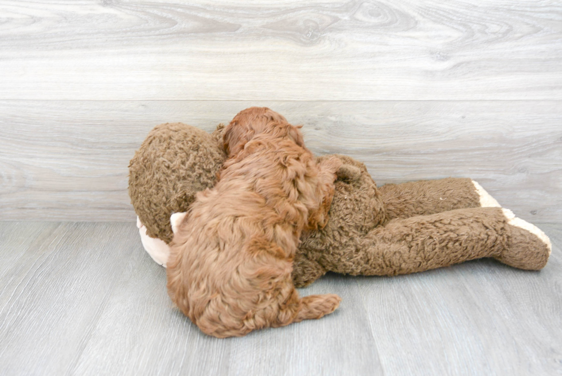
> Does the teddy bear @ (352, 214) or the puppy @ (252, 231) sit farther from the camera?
The teddy bear is the more distant one.
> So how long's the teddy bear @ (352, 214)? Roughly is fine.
I'd put the teddy bear @ (352, 214) at 58 centimeters.
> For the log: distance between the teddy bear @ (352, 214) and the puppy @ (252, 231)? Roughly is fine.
About 17 centimeters.
